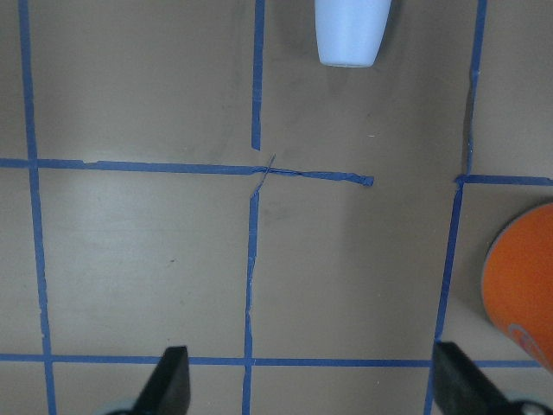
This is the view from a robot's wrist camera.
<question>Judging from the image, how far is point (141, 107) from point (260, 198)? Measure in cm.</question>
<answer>My estimate is 16.3 cm.</answer>
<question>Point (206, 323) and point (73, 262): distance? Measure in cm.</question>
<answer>It's about 17.0 cm.</answer>
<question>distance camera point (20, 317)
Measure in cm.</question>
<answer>Maybe 47.5 cm.</answer>
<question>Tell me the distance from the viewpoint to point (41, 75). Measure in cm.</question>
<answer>The camera is 42.2 cm from point (41, 75).</answer>
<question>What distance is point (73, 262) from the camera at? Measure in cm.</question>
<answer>The depth is 46.4 cm.</answer>
